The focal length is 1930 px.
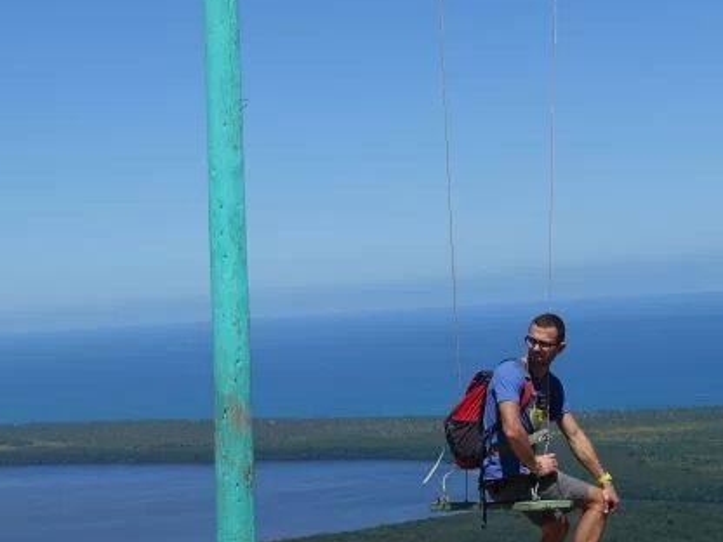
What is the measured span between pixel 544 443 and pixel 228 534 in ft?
6.39

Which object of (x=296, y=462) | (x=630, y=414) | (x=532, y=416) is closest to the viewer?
(x=532, y=416)

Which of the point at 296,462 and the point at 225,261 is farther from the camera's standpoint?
the point at 296,462

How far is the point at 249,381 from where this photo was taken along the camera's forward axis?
37.3ft

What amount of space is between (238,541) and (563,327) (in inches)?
91.6

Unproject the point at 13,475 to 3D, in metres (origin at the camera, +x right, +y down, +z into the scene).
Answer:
(-12.27, 7.20, 67.36)

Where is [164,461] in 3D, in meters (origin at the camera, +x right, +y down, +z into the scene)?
(-7.19, 6.94, 70.02)

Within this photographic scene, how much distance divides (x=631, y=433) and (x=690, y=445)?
21.1 feet

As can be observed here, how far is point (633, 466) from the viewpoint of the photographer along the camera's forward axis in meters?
56.0

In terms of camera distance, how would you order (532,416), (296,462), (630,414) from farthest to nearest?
(630,414)
(296,462)
(532,416)

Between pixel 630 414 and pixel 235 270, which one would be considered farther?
pixel 630 414

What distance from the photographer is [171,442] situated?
77.6 metres

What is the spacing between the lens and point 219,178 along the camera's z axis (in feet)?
37.5

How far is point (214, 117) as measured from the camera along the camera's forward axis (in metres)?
11.4

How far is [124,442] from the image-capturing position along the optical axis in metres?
79.5

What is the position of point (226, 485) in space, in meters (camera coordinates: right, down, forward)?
(-0.80, 1.27, 11.42)

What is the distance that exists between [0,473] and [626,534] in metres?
37.8

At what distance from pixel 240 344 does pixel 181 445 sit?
214 ft

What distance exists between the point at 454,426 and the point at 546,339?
0.78 meters

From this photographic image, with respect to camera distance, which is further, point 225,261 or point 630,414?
point 630,414

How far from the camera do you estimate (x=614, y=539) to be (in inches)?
1343

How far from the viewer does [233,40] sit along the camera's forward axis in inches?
450

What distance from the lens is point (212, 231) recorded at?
449 inches
